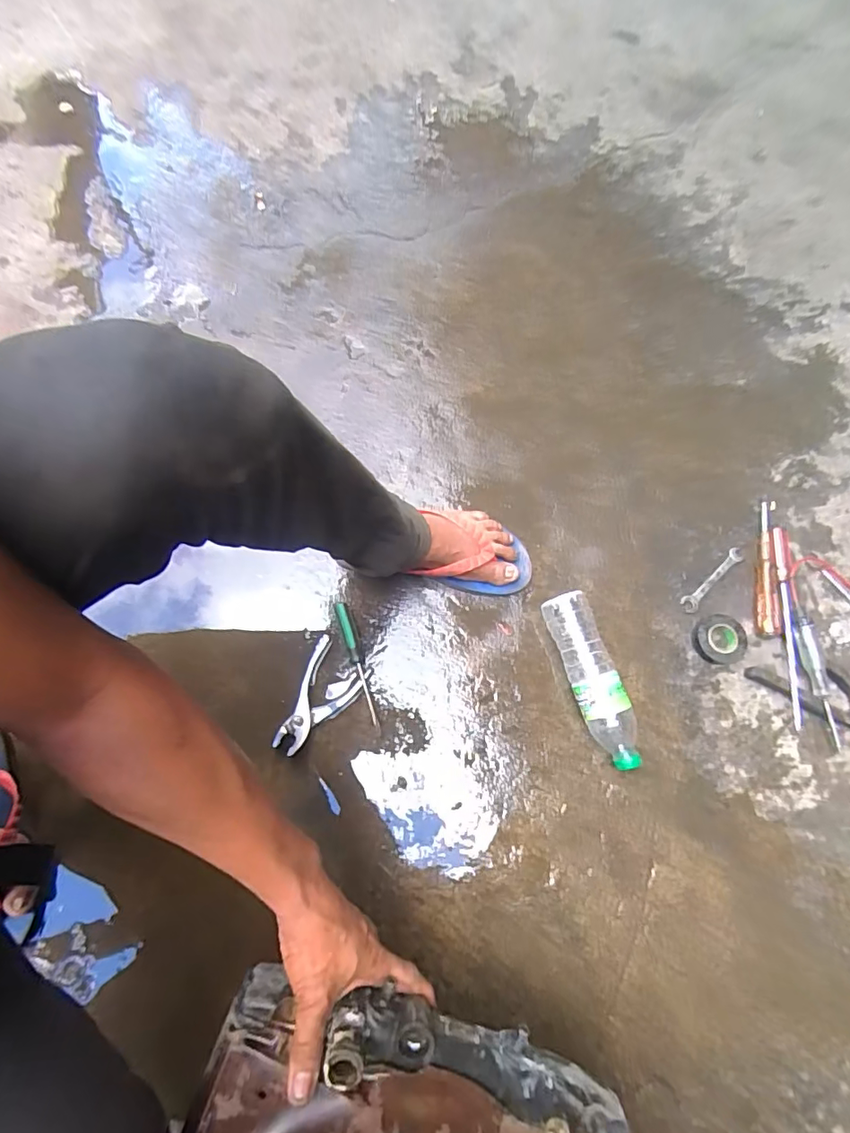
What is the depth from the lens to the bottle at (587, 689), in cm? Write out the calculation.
Edges: (557, 596), (632, 769)
Physical span parallel to the image plane: about 24.1 cm
Apparent span = sqrt((632 - 557)^2 + (769 - 596)^2) = 189 px
Focal length: about 510 px
Distance = focal length * physical span / apparent span = 510 * 24.1 / 189 = 65.0 cm
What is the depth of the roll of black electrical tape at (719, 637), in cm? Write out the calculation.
Edges: (692, 640), (747, 640)
Physical span parallel to the image plane: about 7.4 cm
Apparent span = 747 - 692 = 55 px
Distance = focal length * physical span / apparent span = 510 * 7.4 / 55 = 68.6 cm
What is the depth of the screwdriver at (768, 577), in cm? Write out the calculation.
Edges: (761, 501), (768, 638)
Physical span parallel to the image plane: about 18.9 cm
Apparent span = sqrt((768 - 761)^2 + (638 - 501)^2) = 137 px
Distance = focal length * physical span / apparent span = 510 * 18.9 / 137 = 70.4 cm
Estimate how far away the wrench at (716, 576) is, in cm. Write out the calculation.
Edges: (683, 609), (742, 551)
Physical span parallel to the image plane: about 11.5 cm
Apparent span = sqrt((742 - 683)^2 + (609 - 551)^2) = 83 px
Distance = focal length * physical span / apparent span = 510 * 11.5 / 83 = 70.7 cm
